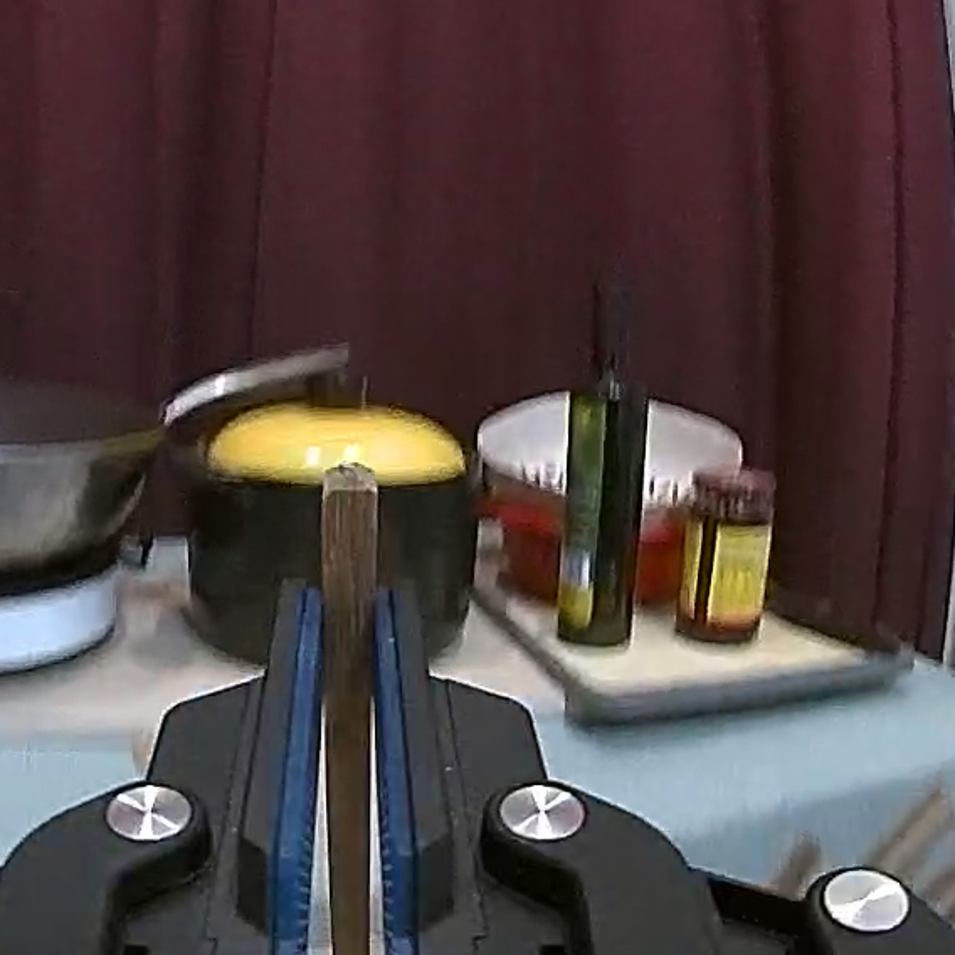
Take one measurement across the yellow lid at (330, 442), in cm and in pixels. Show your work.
Actual span ≈ 17.7 cm
Endpoints: (214, 440), (460, 446)
Apparent span = √((460 - 214)² + (446 - 440)²) = 246 px
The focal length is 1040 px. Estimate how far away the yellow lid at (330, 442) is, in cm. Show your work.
Depth = focal length × actual span / apparent span = 1040 × 17.7 / 246 = 74.8 cm
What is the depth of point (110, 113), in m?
1.035
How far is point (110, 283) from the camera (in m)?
1.059
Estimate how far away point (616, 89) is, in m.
1.093
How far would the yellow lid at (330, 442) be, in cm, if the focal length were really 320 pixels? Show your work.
Depth = focal length × actual span / apparent span = 320 × 17.7 / 246 = 23.0 cm
